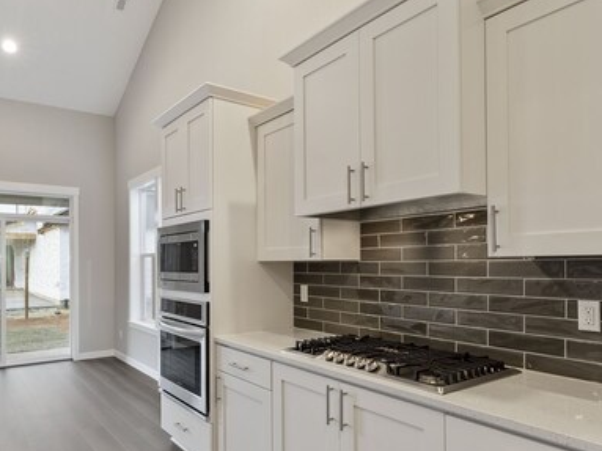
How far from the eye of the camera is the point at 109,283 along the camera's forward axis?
6086 mm

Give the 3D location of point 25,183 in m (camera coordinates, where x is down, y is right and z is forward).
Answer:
(-0.56, -3.66, 5.55)

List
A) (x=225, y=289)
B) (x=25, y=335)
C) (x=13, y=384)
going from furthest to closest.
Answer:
(x=25, y=335) > (x=13, y=384) > (x=225, y=289)

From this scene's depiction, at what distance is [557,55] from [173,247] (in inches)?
93.9

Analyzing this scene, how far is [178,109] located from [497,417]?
2650mm

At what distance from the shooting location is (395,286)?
2444mm

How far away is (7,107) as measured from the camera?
18.2 feet

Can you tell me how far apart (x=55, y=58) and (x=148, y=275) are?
114 inches

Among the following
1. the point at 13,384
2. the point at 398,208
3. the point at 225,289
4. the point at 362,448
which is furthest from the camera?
the point at 13,384

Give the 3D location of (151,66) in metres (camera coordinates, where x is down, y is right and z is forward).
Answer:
(-1.90, -1.83, 5.37)

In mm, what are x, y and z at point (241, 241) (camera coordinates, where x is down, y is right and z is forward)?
(109, -398, 2837)

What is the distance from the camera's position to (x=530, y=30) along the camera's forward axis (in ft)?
5.45

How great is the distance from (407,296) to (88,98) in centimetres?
546

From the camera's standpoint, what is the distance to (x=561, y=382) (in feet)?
5.66

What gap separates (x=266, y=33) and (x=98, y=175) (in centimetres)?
380

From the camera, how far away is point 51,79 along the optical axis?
5.53 metres

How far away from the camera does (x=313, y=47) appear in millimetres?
2308

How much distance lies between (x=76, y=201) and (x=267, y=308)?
14.1 feet

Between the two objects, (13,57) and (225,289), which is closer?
(225,289)

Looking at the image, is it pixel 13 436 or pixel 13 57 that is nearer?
pixel 13 436

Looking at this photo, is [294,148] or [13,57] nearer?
[294,148]

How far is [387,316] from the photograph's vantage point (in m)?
2.48

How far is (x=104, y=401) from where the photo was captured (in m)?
4.02
